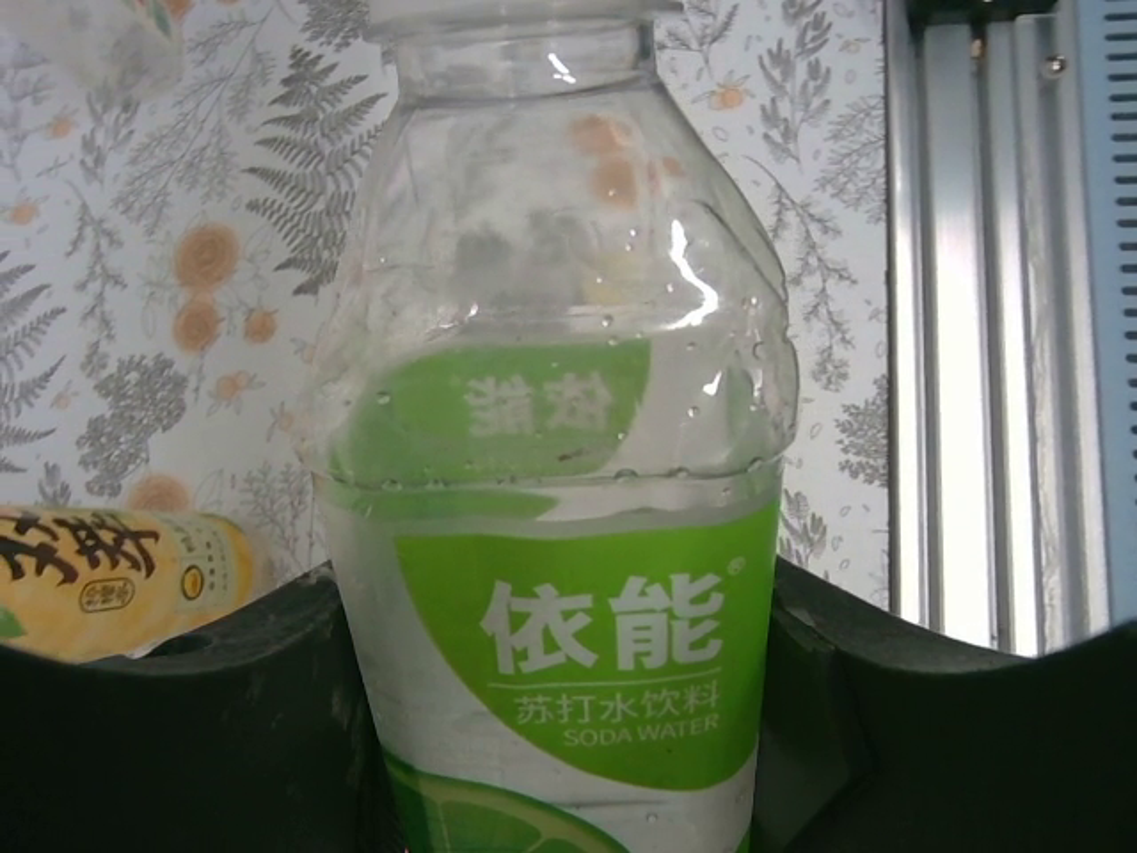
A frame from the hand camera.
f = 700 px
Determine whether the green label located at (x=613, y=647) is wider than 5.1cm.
No

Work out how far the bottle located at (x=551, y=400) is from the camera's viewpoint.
Around 6.8cm.

